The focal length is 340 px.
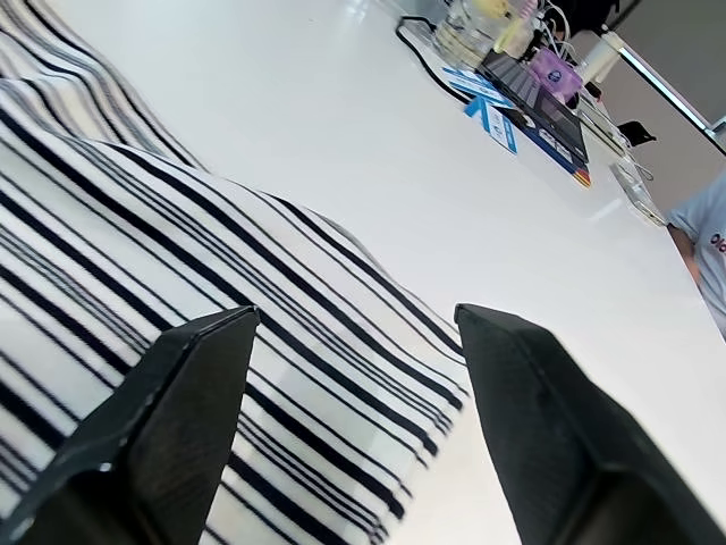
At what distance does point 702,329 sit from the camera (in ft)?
1.453

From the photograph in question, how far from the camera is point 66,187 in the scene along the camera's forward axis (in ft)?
0.391

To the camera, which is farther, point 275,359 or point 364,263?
point 364,263

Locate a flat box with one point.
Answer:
(534,107)

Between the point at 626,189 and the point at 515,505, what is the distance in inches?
35.89

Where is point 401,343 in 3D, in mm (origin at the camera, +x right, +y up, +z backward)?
(18, -24, -161)

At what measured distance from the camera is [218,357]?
7.7 cm

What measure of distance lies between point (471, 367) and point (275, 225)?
0.109 meters

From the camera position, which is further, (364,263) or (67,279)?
(364,263)

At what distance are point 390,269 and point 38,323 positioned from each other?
0.460 feet

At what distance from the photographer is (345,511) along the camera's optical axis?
112 millimetres

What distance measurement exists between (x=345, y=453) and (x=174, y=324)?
0.241ft

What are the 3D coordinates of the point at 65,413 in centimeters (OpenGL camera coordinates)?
(-7.7, -3.1, -8.9)

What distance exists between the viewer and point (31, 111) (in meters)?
0.126

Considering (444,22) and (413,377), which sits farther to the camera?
(444,22)

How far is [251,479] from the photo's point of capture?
4.09 inches

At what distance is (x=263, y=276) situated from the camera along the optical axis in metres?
0.143

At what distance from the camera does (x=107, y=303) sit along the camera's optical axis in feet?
0.353
